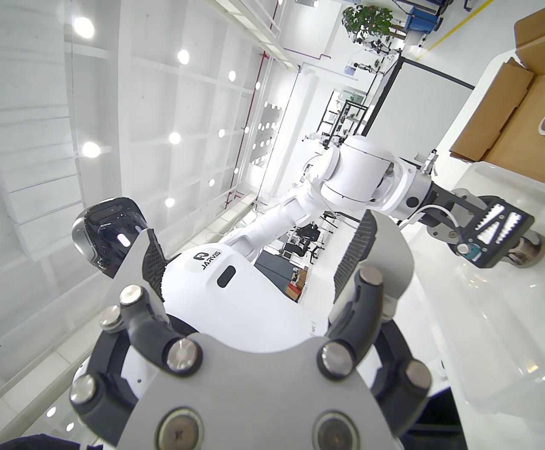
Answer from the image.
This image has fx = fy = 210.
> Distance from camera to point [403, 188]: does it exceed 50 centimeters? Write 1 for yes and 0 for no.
0
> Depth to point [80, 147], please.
approximately 340.5 centimeters
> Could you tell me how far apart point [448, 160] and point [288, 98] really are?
approximately 674.6 centimeters
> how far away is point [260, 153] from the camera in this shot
approximately 699.7 centimeters
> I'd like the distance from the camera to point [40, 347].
approximately 421.9 centimeters
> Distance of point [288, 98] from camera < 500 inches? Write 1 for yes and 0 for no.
1
